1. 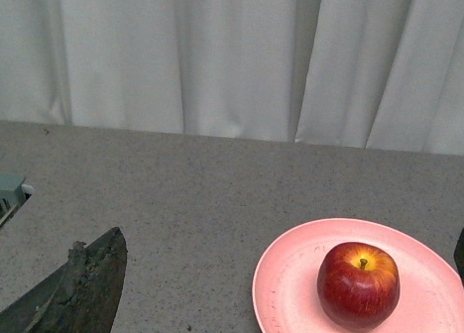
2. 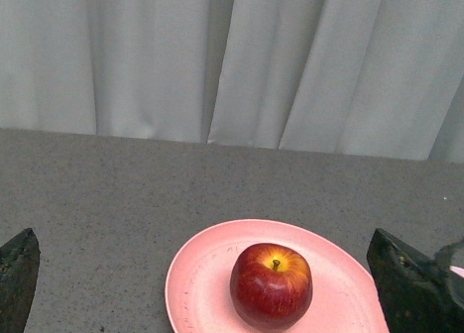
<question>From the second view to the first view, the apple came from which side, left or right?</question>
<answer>Left</answer>
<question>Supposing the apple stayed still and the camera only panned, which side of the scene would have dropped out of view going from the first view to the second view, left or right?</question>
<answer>Left</answer>
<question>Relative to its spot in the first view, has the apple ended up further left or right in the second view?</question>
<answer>Left</answer>
